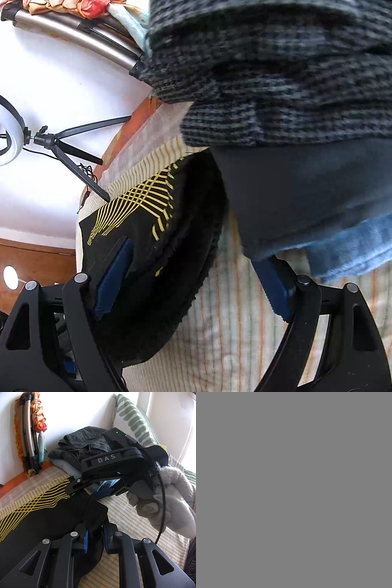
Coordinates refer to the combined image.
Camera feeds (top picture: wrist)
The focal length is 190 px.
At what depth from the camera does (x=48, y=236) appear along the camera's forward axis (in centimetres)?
130.1

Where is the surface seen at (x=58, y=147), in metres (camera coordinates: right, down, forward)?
(-0.264, -0.092, 0.284)

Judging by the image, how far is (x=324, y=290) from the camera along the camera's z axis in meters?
0.07

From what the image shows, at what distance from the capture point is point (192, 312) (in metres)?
0.14

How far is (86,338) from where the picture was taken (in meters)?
0.04

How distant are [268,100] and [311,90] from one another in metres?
0.01

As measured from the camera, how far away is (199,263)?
0.427ft

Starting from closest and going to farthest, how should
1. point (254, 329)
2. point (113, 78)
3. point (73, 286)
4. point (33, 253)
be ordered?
point (73, 286), point (254, 329), point (113, 78), point (33, 253)

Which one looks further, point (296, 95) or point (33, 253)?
point (33, 253)

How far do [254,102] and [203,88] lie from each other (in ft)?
0.05

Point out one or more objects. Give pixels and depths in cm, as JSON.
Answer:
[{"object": "tripod", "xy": [47, 140], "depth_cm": 26.8}]

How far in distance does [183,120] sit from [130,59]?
17.6cm

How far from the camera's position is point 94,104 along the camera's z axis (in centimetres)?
29.6

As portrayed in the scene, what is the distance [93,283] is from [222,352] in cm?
11.2

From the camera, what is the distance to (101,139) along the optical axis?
0.40 metres

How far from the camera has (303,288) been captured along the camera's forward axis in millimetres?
66

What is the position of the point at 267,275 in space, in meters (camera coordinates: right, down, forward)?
(0.036, 0.040, 0.084)

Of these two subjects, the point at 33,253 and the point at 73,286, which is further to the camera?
the point at 33,253
